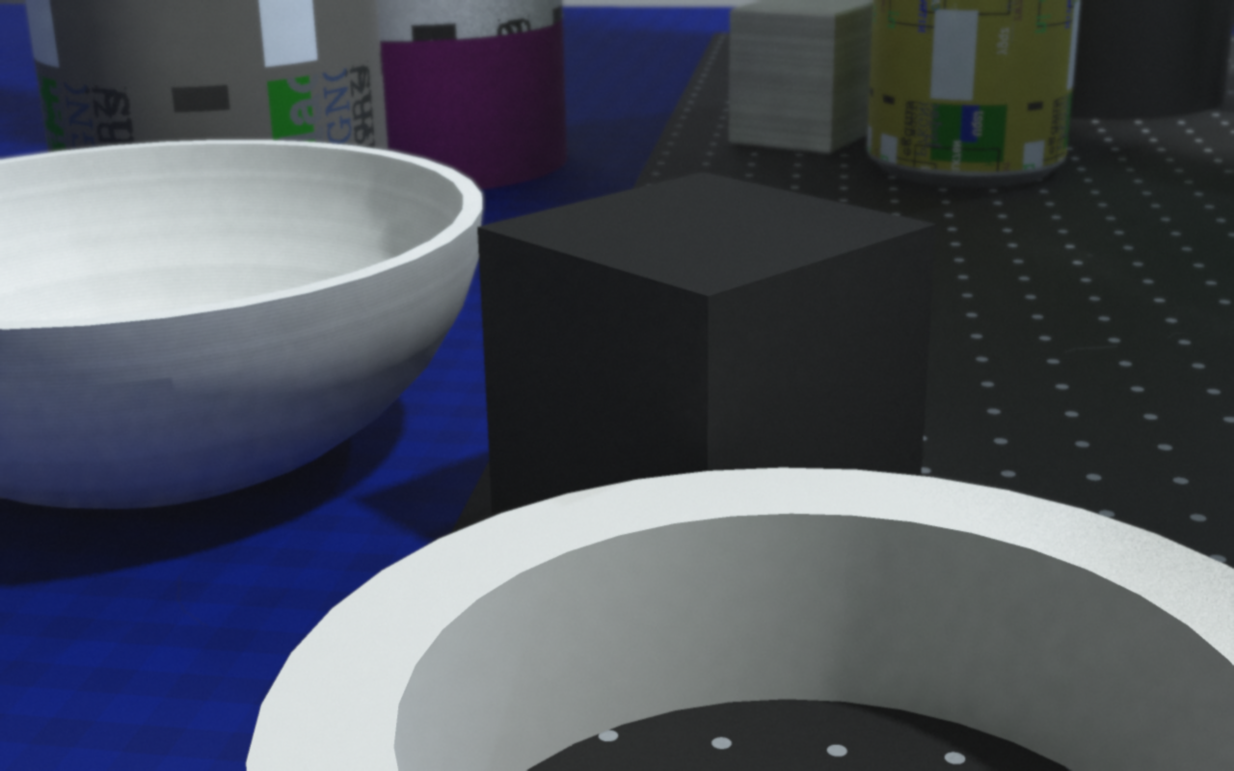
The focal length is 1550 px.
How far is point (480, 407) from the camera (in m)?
0.270
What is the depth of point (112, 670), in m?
0.191
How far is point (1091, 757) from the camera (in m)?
0.164
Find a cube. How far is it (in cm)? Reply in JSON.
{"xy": [701, 337], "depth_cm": 18.4}
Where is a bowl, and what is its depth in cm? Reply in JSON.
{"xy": [224, 360], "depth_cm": 20.0}
